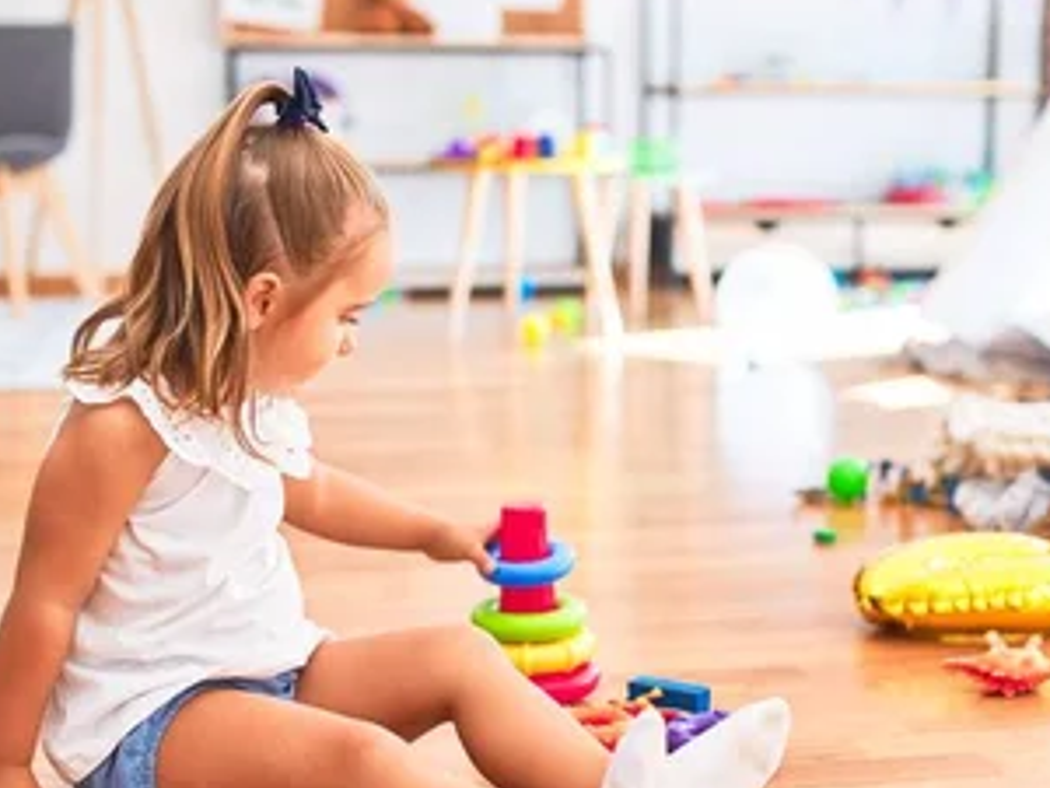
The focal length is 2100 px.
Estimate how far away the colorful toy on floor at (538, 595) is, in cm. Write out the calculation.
Endpoints: (516, 502), (562, 706)
Actual size ≈ 16.6 cm
Size in the image = √((562 - 516)² + (706 - 502)²) = 209 px
Depth = focal length · actual size / size in the image = 2100 · 16.6 / 209 = 166.8 cm
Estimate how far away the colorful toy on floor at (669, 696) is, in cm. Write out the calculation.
Endpoints: (625, 687), (712, 702)
Actual size ≈ 7.1 cm
Size in the image = √((712 - 625)² + (702 - 687)²) = 88 px
Depth = focal length · actual size / size in the image = 2100 · 7.1 / 88 = 169.4 cm
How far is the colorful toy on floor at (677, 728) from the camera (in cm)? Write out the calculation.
Endpoints: (571, 712), (728, 714)
Actual size ≈ 11.9 cm
Size in the image = √((728 - 571)² + (714 - 712)²) = 157 px
Depth = focal length · actual size / size in the image = 2100 · 11.9 / 157 = 159.2 cm
